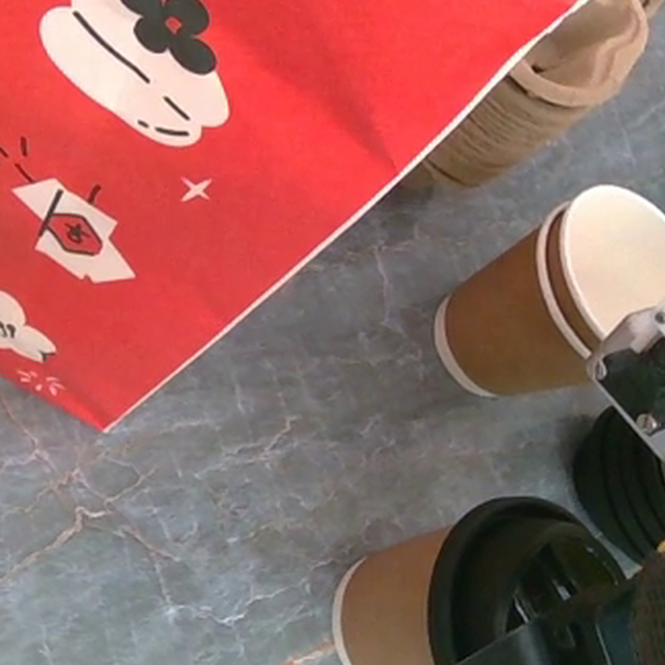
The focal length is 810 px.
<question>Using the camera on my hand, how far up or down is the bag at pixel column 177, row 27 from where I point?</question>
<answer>up by 0.049 metres</answer>
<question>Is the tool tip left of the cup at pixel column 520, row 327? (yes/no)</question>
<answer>yes</answer>
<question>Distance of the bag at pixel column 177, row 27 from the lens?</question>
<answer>0.145 metres</answer>
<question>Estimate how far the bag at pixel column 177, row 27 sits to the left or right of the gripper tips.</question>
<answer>left by 0.013 metres</answer>
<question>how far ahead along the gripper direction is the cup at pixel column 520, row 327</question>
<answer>0.253 metres</answer>
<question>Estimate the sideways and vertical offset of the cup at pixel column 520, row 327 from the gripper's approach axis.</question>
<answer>right by 0.125 metres / down by 0.108 metres</answer>
